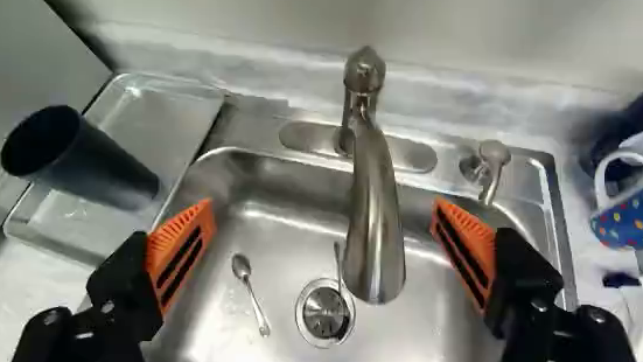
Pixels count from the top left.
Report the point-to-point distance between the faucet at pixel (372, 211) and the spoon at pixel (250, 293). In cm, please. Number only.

45.9

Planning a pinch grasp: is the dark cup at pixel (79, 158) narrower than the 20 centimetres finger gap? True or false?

true

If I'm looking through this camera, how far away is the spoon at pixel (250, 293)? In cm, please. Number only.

55.6

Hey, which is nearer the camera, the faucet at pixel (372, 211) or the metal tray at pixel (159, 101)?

faucet

